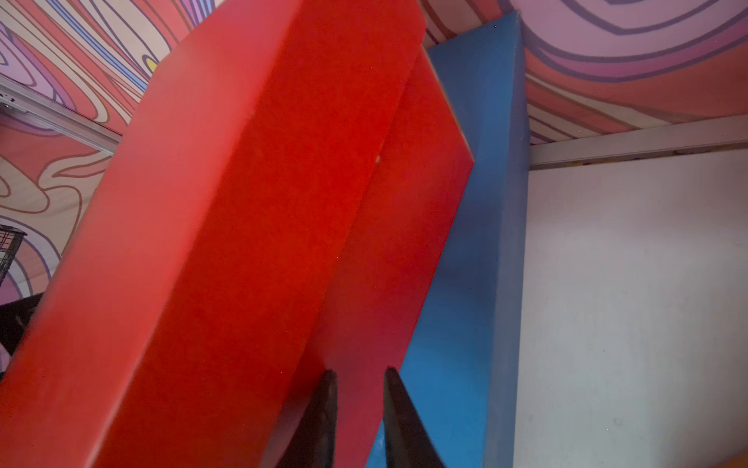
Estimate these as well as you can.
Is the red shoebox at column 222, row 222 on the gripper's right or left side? left
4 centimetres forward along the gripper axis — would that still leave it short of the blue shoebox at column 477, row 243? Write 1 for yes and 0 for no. 1
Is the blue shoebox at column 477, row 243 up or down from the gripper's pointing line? up
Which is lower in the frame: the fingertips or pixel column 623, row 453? pixel column 623, row 453
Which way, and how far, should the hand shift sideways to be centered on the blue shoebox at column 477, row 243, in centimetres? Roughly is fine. right by 6 centimetres
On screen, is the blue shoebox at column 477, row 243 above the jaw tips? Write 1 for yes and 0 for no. 1
